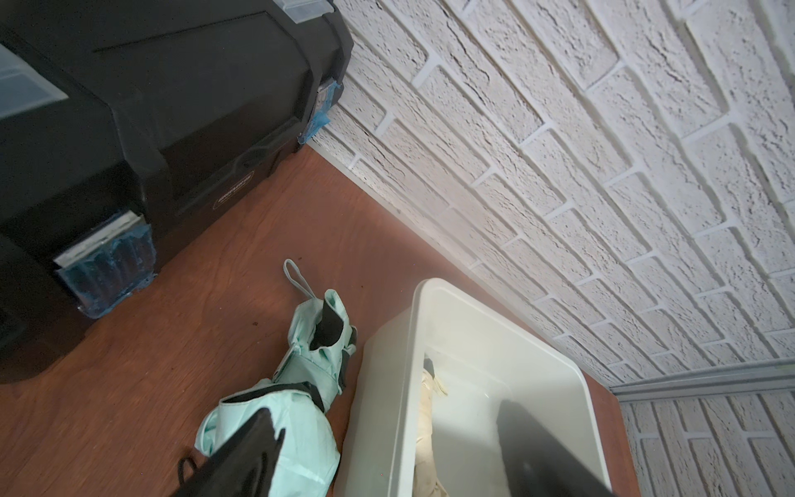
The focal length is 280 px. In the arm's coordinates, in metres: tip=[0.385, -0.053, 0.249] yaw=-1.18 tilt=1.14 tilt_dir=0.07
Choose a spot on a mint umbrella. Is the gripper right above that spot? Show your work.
Mint umbrella: pixel (302, 422)
Where the gripper would land: (244, 435)
Gap right in the image ≈ 0.023 m
Gap up in the image ≈ 0.006 m
Image right, in the arm's axes = (cos(yaw), sin(yaw)) = (cos(-1.18), sin(-1.18)) = (0.381, -0.925)
Image up, in the arm's axes = (-sin(yaw), cos(yaw)) = (0.925, 0.381)
Move = gap right × image right + gap up × image up = 0.023 × (0.381, -0.925) + 0.006 × (0.925, 0.381) = (0.014, -0.019) m
New position = tip + move = (0.385, -0.053) + (0.014, -0.019) = (0.399, -0.072) m
Length of the move = √(0.014² + (-0.019)²) = 0.024 m
Lined up (within 0.02 m)? 0.024 ≥ 0.02, so no
